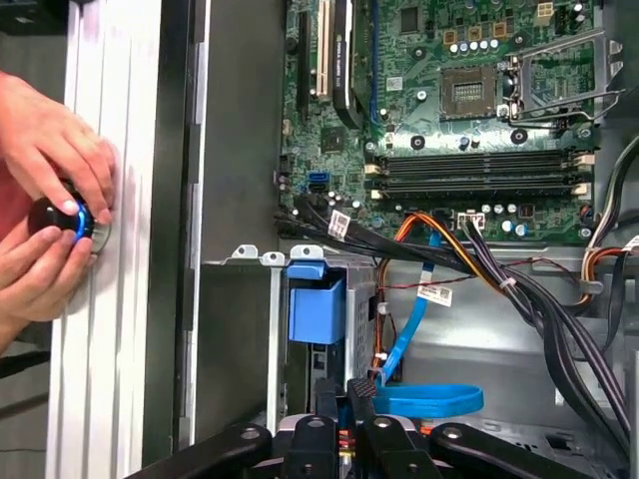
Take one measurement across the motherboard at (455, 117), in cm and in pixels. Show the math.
Physical size ≈ 24.6 cm
Edges: (284, 111), (596, 123)
Size in pixels = √((596 - 284)² + (123 - 111)²) = 312 px
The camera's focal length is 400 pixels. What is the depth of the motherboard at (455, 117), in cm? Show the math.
Depth = focal length × physical size / size in pixels = 400 × 24.6 / 312 = 31.5 cm
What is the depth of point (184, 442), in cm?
20.1
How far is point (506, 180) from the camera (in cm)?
28.8
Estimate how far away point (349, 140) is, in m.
0.339
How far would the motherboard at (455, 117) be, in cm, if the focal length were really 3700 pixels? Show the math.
Depth = focal length × physical size / size in pixels = 3700 × 24.6 / 312 = 291.7 cm
